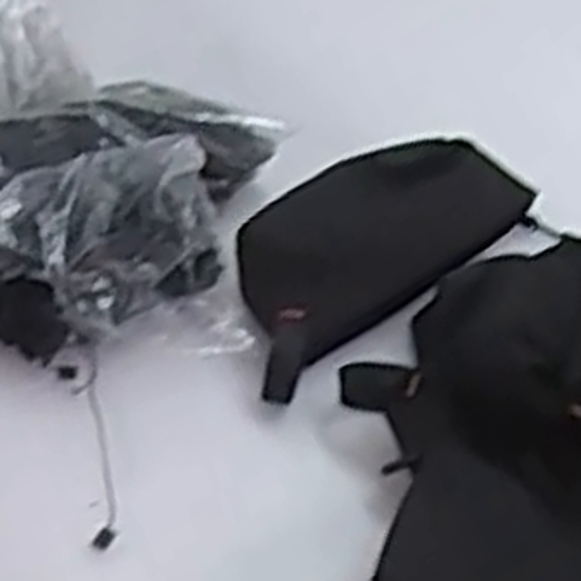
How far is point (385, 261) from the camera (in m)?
0.70
